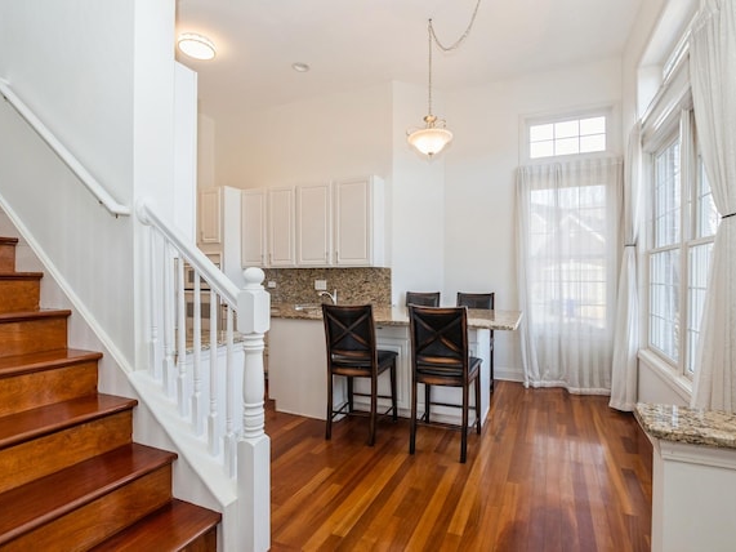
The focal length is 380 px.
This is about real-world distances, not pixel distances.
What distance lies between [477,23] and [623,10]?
1.22 meters

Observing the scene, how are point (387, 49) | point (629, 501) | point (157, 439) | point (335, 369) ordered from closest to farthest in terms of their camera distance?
point (157, 439) → point (629, 501) → point (335, 369) → point (387, 49)

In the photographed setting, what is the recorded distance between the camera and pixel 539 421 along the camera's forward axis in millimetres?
3231

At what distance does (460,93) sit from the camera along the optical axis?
185 inches

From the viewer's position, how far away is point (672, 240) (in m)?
2.94

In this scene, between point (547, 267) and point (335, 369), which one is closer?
point (335, 369)

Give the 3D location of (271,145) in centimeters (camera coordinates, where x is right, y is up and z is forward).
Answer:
(-128, 175, 520)

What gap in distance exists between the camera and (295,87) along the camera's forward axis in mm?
4679

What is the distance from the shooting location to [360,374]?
2.92 m

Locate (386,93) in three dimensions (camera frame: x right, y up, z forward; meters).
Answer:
(0.22, 2.13, 4.49)

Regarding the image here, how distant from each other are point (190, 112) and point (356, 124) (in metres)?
2.62

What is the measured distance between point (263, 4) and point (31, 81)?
1.94 meters

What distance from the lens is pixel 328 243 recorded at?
4552mm

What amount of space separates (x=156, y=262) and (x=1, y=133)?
1282 millimetres

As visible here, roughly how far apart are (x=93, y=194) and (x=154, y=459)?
1211mm

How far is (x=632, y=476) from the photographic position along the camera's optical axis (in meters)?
2.31

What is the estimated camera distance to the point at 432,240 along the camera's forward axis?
475 cm

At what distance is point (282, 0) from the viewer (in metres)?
3.21

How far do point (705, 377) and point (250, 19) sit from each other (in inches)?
163

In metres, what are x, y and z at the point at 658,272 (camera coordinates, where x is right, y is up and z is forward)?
(2.54, 0.03, 3.25)

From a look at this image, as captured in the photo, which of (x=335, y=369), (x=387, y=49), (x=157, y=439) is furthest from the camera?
(x=387, y=49)
